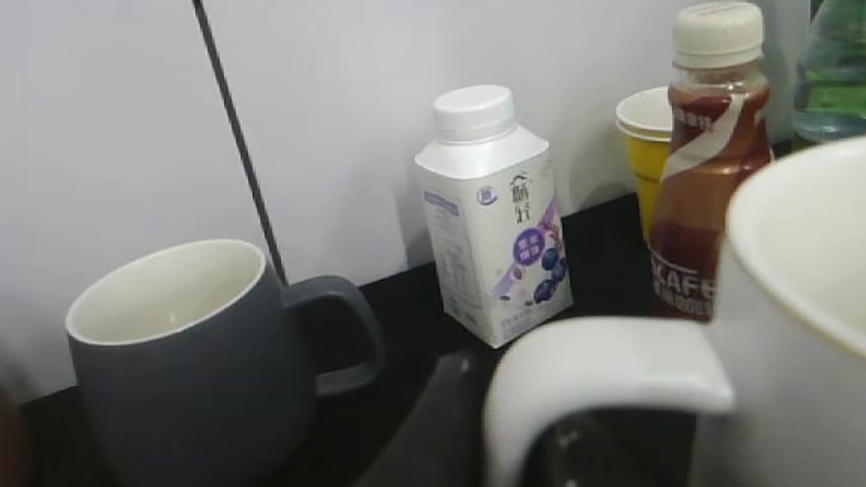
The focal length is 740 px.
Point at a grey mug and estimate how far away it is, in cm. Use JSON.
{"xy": [187, 366], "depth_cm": 27.5}
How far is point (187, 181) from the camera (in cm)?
38.2
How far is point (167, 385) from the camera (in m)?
0.275
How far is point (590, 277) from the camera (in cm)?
40.8
